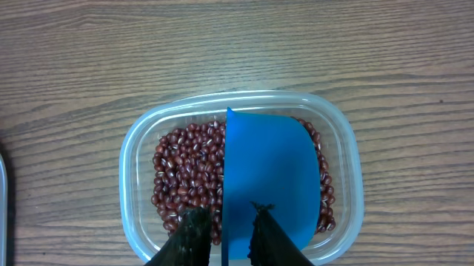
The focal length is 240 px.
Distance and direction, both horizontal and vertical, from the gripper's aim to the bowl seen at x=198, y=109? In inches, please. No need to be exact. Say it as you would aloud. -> One inch left, then one inch up
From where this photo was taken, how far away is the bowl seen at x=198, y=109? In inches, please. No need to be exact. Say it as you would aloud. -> Seven inches
